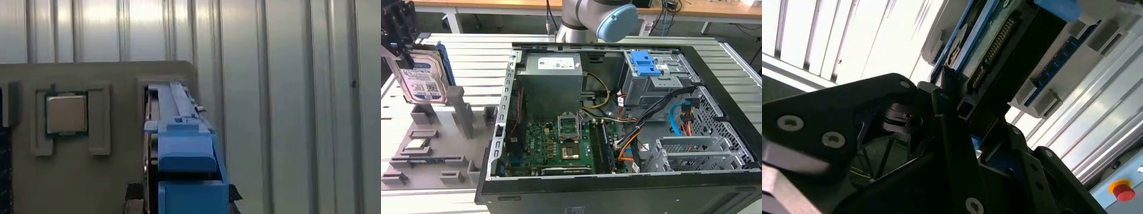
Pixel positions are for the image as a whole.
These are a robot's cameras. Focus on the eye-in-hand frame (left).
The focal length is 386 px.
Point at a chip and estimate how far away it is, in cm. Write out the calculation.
Position in the image: (66, 113)
Opposite edges: (66, 94), (66, 135)
Size in the image = 135 − 94 = 41 px
Real size ≈ 3.3 cm
Depth = focal length × real size ÷ size in the image = 386 × 3.3 ÷ 41 = 31.1 cm
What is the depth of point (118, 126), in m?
0.32
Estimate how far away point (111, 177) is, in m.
0.32
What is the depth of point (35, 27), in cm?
33.7
